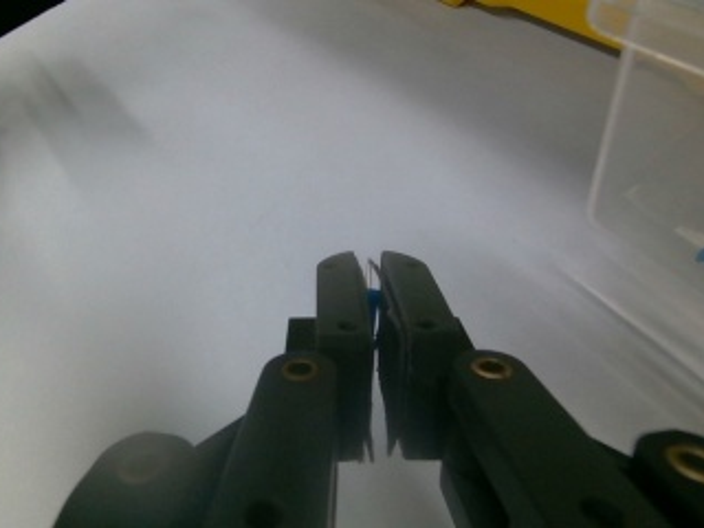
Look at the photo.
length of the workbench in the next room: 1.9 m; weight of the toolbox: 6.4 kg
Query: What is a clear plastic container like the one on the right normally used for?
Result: Storing small items.
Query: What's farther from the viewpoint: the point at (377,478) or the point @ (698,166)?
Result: the point @ (698,166)
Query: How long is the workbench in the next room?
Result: 1.9 m
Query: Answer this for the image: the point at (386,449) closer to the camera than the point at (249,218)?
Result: yes
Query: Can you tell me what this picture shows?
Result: A dark two-fingered gripper holds a small blue item above a pale surface, with a clear plastic container on the right and something yellow at the top edge.
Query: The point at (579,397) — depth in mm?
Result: ~131 mm
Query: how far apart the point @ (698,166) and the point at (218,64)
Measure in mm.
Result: ~223 mm
